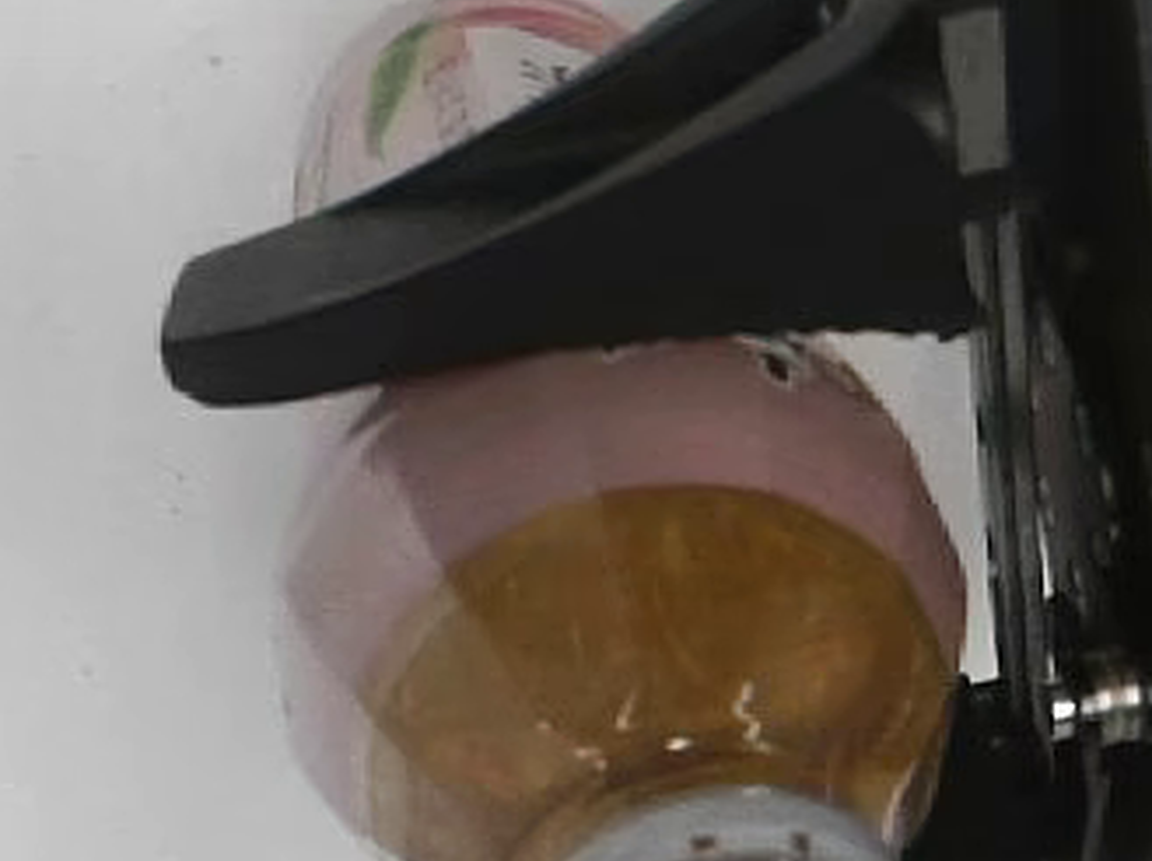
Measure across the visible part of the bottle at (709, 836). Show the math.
True span ≈ 4.5 cm
Edge pixels: (368, 843), (907, 833)
Apparent span = √((907 - 368)² + (843 - 833)²) = 539 px
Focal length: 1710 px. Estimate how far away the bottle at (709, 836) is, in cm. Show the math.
Depth = focal length × true span / apparent span = 1710 × 4.5 / 539 = 14.3 cm
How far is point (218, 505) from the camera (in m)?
0.302
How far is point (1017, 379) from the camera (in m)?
0.166
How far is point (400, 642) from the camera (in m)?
0.137
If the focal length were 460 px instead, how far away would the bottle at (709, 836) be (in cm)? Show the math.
Depth = focal length × true span / apparent span = 460 × 4.5 / 539 = 3.8 cm
